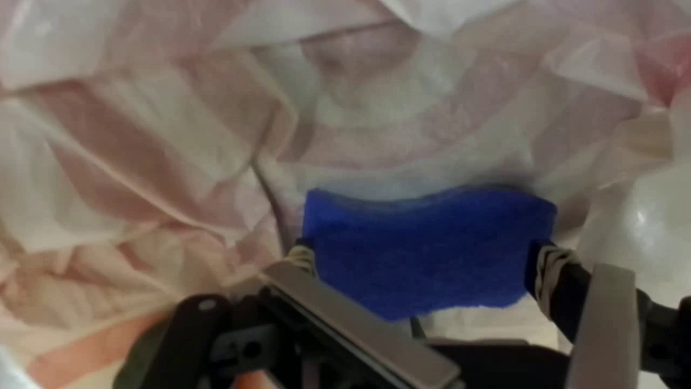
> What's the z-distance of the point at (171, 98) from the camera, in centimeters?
14.2 centimeters
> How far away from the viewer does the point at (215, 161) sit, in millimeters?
161 millimeters
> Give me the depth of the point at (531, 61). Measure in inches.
5.6 inches
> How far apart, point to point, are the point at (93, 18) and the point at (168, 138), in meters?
0.046 meters
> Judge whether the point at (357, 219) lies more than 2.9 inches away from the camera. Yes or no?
yes
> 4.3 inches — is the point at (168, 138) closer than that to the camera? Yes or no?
no
